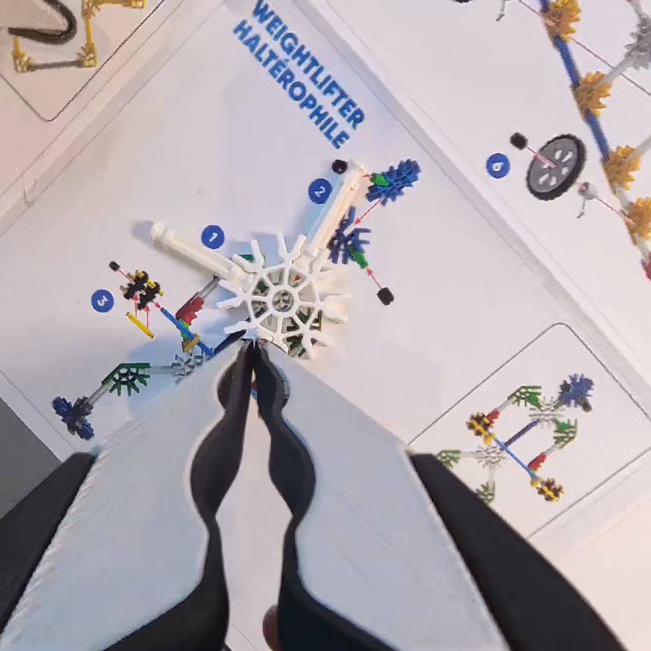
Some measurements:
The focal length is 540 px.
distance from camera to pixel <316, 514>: 0.080 m
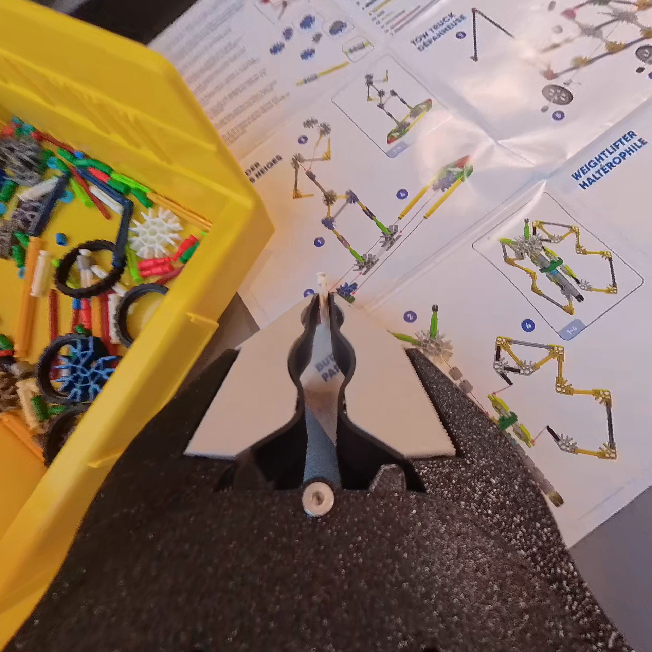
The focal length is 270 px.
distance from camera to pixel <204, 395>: 0.079 m
